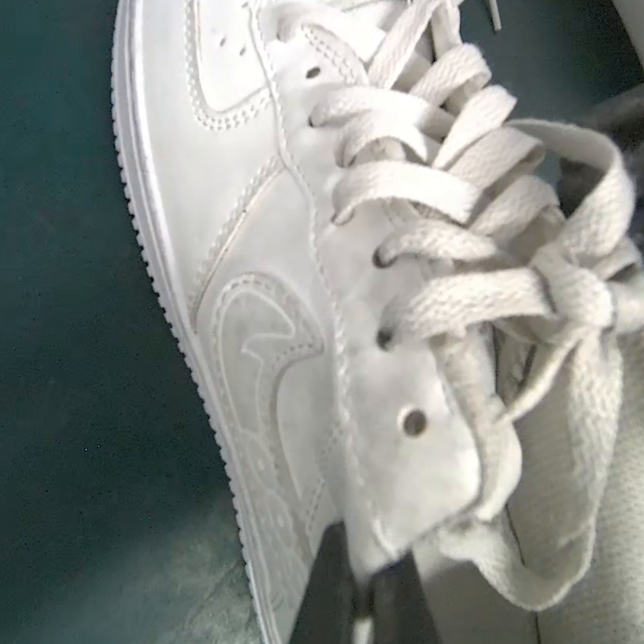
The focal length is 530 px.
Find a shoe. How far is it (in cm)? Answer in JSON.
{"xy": [419, 330], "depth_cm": 9.2}
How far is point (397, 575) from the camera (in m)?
0.082
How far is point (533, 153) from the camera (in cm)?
11.0
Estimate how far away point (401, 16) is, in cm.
13.8
